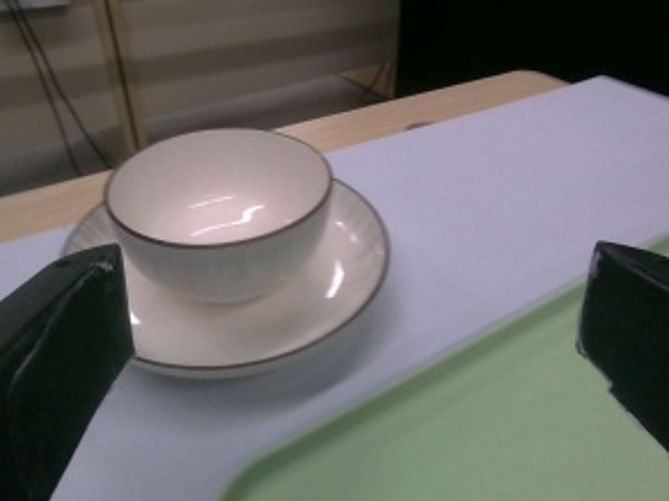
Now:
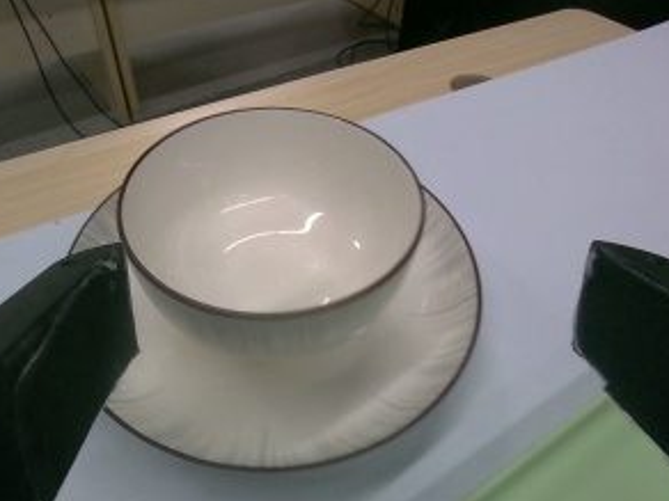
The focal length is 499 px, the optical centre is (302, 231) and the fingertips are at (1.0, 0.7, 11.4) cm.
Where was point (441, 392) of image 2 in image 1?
[348, 319]
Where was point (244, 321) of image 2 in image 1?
[184, 250]
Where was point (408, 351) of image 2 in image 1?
[332, 306]
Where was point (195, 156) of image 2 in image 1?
[167, 164]
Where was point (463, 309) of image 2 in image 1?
[374, 273]
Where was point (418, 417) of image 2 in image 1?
[331, 333]
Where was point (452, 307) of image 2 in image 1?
[367, 273]
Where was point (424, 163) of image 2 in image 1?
[370, 183]
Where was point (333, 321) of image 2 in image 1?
[253, 256]
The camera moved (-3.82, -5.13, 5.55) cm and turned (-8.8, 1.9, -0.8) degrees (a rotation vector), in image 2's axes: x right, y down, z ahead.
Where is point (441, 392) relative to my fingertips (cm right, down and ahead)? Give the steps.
In image 1: (348, 319)
Lens distortion: small
Corrected for the turn = (348, 319) rotated by (8.8, -1.9, 0.8) degrees = (330, 242)
Shift in y = 242 - 392 = -150 px
Pixels from centre = 242 - 231 = 11 px
Depth = (focal length · move down - pixels from centre · move ahead) / shift = (499 · (-5.13) - 11 · 5.55) / (-150) = (-2559.87 - 61.05) / (-150) = -2620.92 / (-150) = 17.5 cm
Right of the camera = (x - centre x) · depth / focal length = (441 - 302) · 17.5 / 499 = 4.9 cm
Down from the camera = (y - centre y) · depth / focal length = (392 - 231) · 17.5 / 499 = 5.6 cm
Offset = (right, down, depth) - fingertips = (4.9, 5.6, 17.5) - (1.0, 0.7, 11.4) = (3.9, 4.9, 6.1) cm
Would closing now pinch that exact spot? no
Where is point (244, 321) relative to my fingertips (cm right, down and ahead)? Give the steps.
In image 1: (184, 250)
Lens distortion: small
Corrected for the turn = (184, 250) rotated by (8.8, -1.9, 0.8) degrees = (166, 171)
Shift in y = 171 - 321 = -150 px
Pixels from centre = 171 - 231 = -60 px
Depth = (focal length · move down - pixels from centre · move ahead) / shift = (499 · (-5.13) - (-60) · 5.55) / (-150) = (-2559.87 - (-333)) / (-150) = -2226.87 / (-150) = 14.8 cm
Right of the camera = (x - centre x) · depth / focal length = (244 - 302) · 14.8 / 499 = -1.7 cm
Down from the camera = (y - centre y) · depth / focal length = (321 - 231) · 14.8 / 499 = 2.7 cm
Offset = (right, down, depth) - fingertips = (-1.7, 2.7, 14.8) - (1.0, 0.7, 11.4) = (-2.7, 2.0, 3.4) cm
Would closing now pinch that exact spot? no
